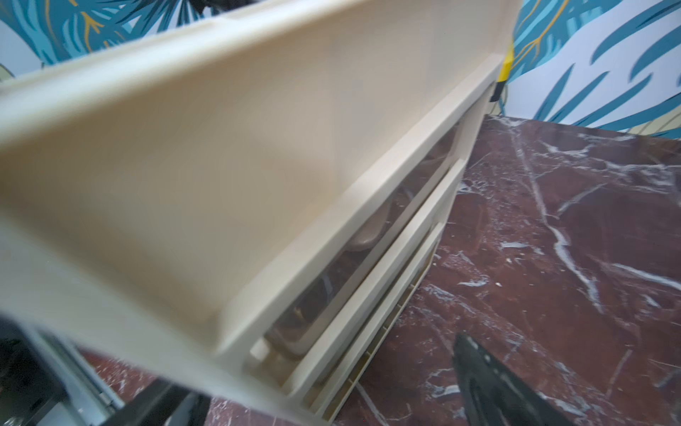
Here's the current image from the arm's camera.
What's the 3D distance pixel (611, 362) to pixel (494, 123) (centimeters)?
43.3 cm
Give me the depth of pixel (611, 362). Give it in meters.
0.237 m
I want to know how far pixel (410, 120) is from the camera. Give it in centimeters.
10.5 cm
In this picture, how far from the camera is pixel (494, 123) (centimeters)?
52.2 cm
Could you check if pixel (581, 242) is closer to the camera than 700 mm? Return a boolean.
true
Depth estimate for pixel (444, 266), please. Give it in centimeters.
32.0 cm
